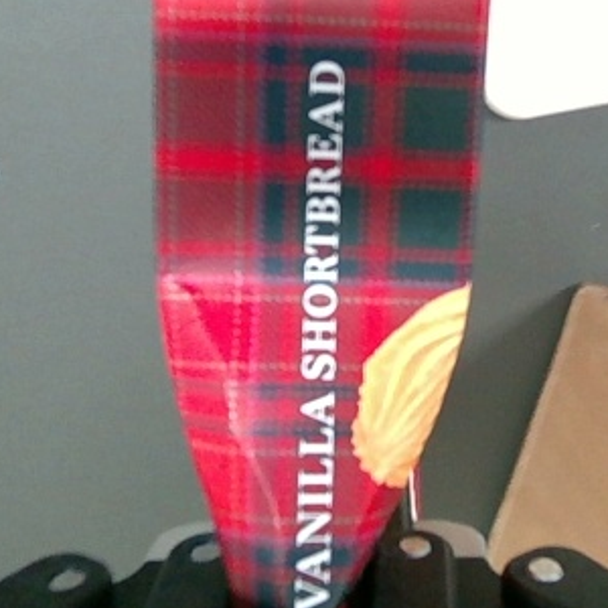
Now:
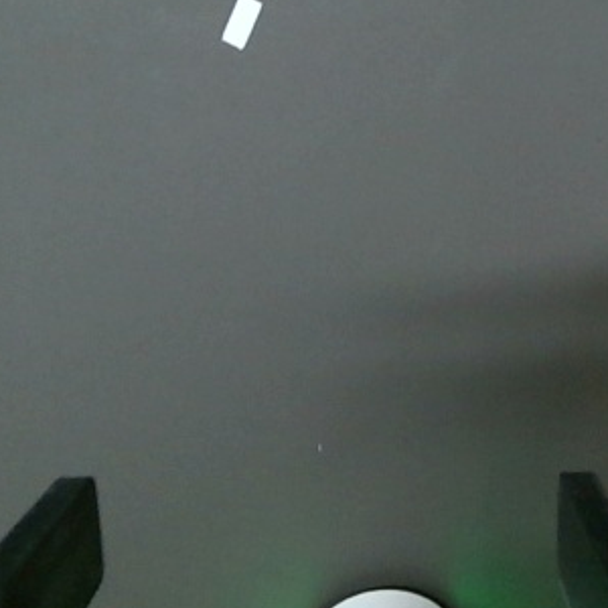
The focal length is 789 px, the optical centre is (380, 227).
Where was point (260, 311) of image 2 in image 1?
[36, 473]
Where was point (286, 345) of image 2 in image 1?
[69, 503]
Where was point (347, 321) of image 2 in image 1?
[132, 475]
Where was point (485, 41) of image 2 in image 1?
hidden
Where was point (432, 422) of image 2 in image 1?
hidden
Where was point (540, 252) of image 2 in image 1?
hidden
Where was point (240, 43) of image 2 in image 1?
out of view
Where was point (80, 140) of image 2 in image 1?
out of view
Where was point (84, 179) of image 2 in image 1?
out of view
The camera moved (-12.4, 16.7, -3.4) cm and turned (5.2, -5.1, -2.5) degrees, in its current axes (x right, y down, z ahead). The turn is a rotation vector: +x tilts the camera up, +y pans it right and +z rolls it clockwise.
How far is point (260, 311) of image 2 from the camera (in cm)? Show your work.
Match in image 1: (36, 473)
Lens distortion: small
With the camera's turn undone = (36, 473) rotated by (-5.2, 5.1, 2.5) degrees = (96, 530)
Parallax in y = 530 − 311 = 219 px
Pixels from centre = 530 − 227 = 303 px
Depth = (focal length × move down − pixels from centre × move ahead) / parallax = (789 × 16.7 − 303 × (-3.4)) / 219 = (13176.3 − (-1030.2)) / 219 = 14206.5 / 219 = 64.9 cm
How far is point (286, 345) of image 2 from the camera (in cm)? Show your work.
Match in image 1: (69, 503)
Lens distortion: small
With the camera's turn undone = (69, 503) rotated by (-5.2, 5.1, 2.5) degrees = (125, 563)
Parallax in y = 563 − 345 = 218 px
Pixels from centre = 563 − 227 = 336 px
Depth = (focal length × move down − pixels from centre × move ahead) / parallax = (789 × 16.7 − 336 × (-3.4)) / 218 = (13176.3 − (-1142.4)) / 218 = 14318.7 / 218 = 65.7 cm
